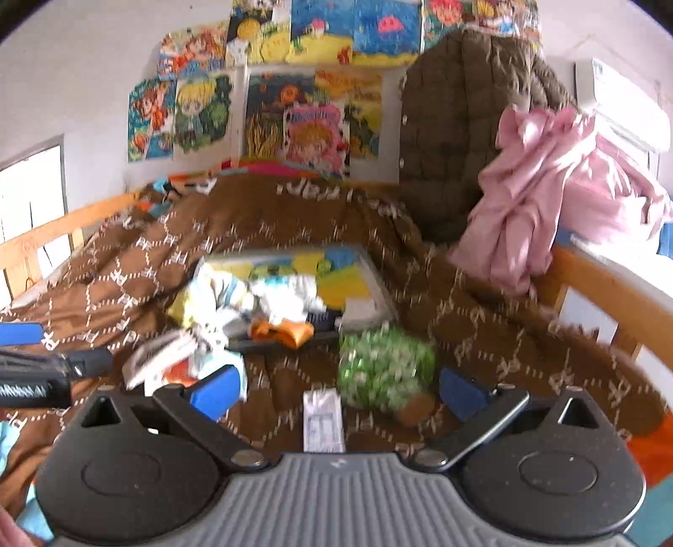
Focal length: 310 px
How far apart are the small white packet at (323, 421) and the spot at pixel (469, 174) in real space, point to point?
61.8 centimetres
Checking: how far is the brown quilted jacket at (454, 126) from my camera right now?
68.8 centimetres
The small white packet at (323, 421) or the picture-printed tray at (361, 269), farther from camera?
the picture-printed tray
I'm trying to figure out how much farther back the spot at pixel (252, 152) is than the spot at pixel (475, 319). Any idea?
66.6 centimetres
